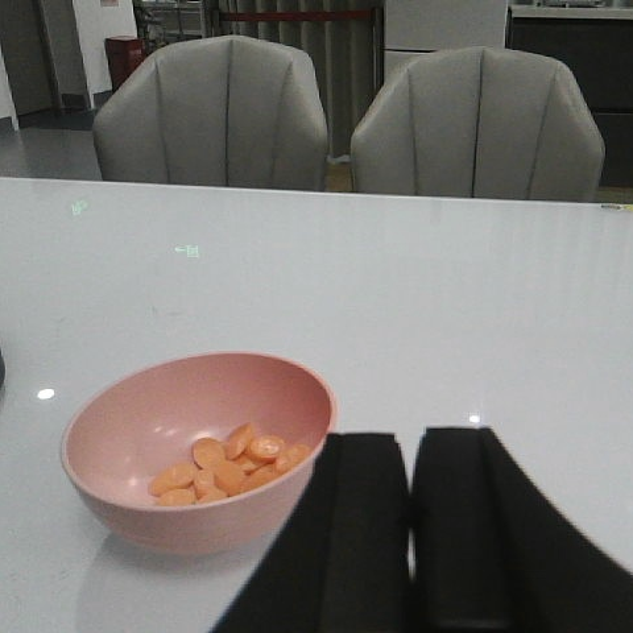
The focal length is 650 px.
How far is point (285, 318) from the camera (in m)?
0.565
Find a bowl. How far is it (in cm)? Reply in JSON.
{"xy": [141, 425], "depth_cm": 37.1}
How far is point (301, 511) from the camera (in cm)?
9.5
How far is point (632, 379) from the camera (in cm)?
48.4
